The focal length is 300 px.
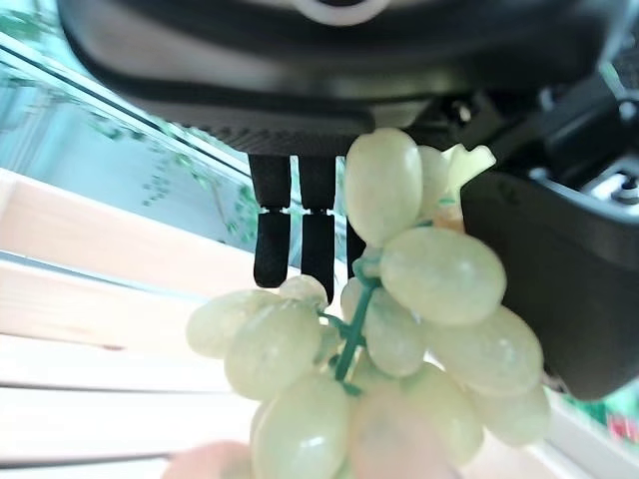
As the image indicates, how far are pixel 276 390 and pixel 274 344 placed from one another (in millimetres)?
10

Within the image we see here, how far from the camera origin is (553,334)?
0.234 ft

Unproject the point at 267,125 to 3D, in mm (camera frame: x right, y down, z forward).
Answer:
(-14, -25, 62)

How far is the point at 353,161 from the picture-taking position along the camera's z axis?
2.78 inches

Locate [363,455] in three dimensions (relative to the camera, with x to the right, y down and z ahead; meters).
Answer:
(0.007, 0.049, 0.071)

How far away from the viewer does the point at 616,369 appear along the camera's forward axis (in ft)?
0.232

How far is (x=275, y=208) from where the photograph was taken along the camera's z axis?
0.436 ft

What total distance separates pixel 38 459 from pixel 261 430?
0.621ft

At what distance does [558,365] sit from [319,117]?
3.28 inches

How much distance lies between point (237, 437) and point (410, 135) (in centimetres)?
23.9

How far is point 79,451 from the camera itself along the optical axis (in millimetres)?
171

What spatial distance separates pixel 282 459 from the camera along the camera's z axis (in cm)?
6.0

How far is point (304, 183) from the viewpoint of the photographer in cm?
12.7

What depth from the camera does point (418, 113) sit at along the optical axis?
2.37 inches

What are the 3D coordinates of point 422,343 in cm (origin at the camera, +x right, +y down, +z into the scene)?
(2.1, 2.3, 7.1)

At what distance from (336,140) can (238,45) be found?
0.103 ft

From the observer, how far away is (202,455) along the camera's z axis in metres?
0.108

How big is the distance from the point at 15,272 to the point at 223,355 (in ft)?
0.845

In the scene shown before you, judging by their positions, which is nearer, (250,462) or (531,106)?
(531,106)
